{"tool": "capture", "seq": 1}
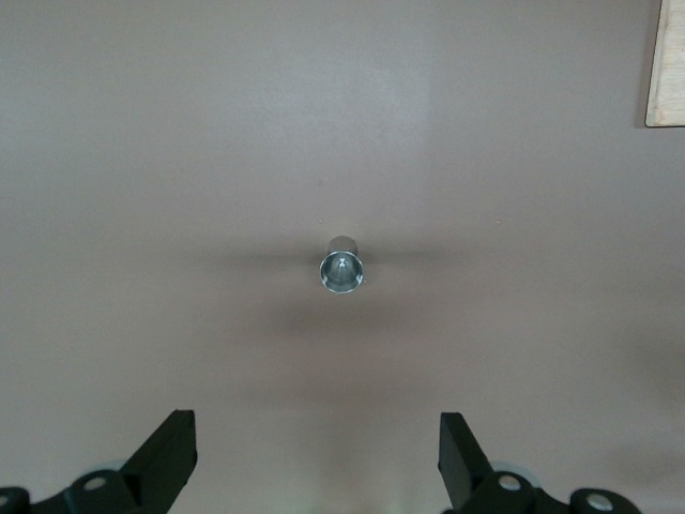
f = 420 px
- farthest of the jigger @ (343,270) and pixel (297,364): pixel (297,364)
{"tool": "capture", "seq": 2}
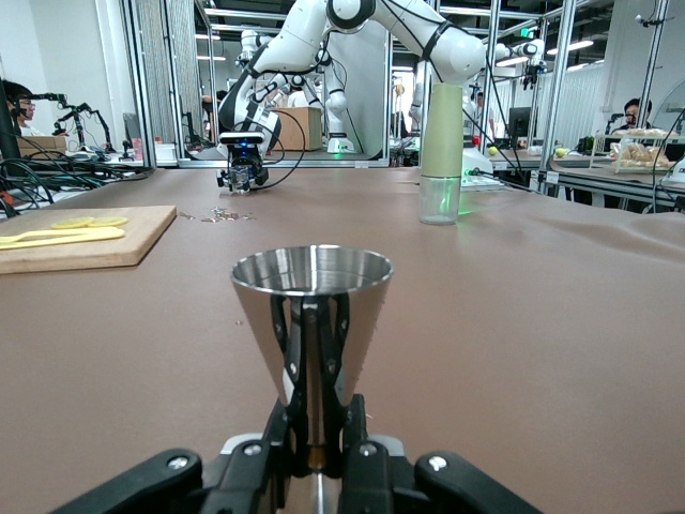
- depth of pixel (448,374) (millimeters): 278
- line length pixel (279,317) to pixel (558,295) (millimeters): 388
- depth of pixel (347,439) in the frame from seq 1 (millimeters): 641
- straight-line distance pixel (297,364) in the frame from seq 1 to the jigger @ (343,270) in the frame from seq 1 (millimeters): 207
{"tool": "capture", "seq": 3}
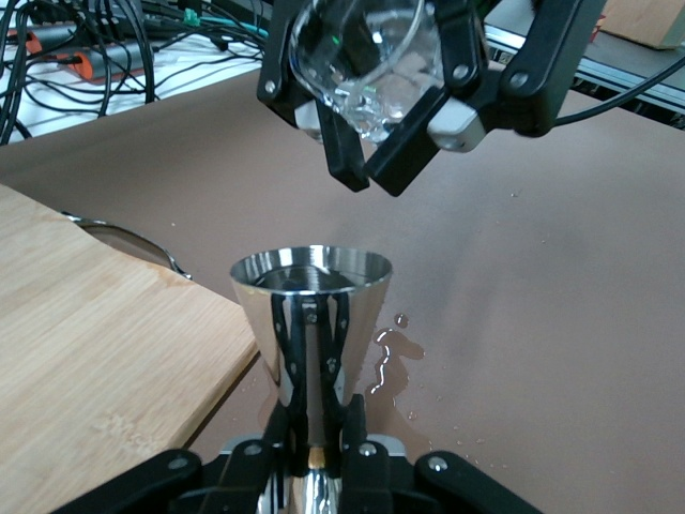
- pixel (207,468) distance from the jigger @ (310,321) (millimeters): 56
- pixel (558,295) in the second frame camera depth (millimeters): 415
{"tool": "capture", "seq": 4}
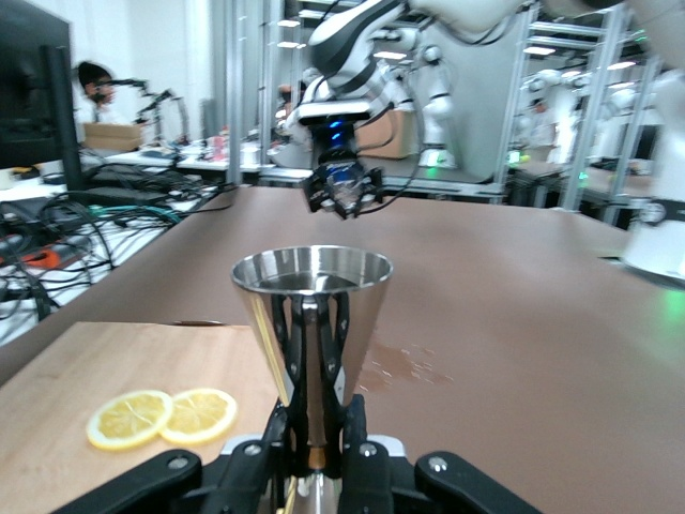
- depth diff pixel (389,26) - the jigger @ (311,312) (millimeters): 534
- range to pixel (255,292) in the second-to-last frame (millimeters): 102
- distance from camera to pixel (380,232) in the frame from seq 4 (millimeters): 975
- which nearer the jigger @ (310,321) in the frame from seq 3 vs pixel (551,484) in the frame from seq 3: jigger @ (310,321) in the frame from seq 3
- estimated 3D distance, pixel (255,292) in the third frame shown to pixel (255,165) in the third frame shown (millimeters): 340
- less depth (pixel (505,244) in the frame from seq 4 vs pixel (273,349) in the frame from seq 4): pixel (273,349) in the frame from seq 4
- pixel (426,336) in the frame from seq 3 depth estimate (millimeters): 295
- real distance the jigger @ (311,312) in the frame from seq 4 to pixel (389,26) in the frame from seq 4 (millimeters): 657
